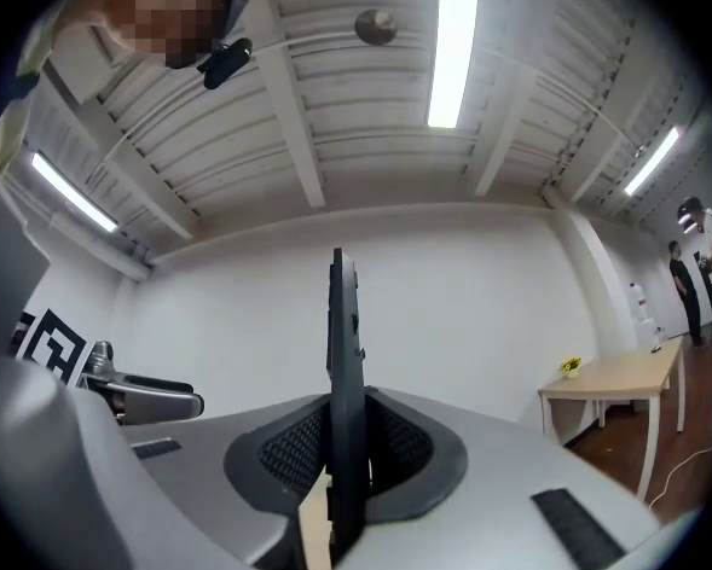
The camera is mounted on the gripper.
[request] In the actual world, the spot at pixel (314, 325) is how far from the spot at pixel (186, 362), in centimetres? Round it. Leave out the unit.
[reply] 129
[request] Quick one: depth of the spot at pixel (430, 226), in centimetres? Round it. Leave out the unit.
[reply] 160
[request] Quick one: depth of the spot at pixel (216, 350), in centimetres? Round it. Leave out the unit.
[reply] 124
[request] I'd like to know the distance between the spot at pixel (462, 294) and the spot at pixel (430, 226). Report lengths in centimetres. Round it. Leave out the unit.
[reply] 68
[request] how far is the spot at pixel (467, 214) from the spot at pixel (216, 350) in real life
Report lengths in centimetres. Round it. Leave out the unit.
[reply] 266
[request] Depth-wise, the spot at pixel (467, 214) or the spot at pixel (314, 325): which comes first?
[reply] spot at pixel (314, 325)
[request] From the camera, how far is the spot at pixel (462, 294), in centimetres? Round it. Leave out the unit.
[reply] 135
